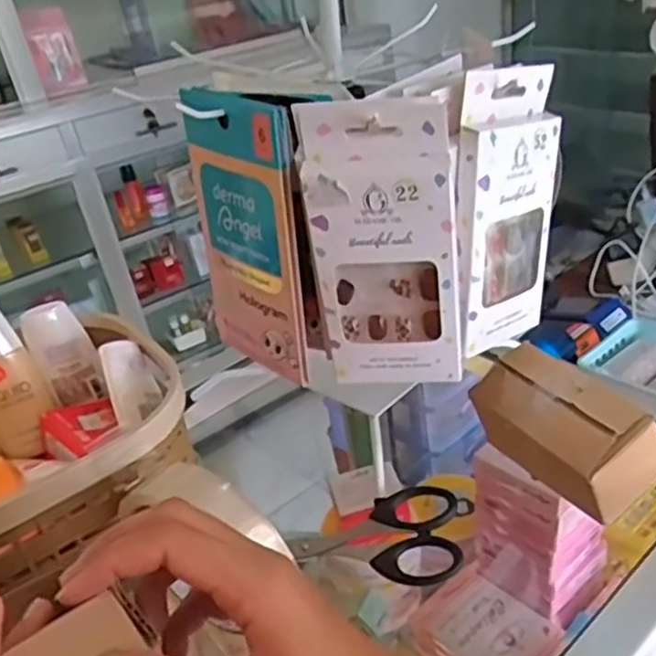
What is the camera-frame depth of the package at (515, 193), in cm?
38.5
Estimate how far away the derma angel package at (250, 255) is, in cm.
38.1
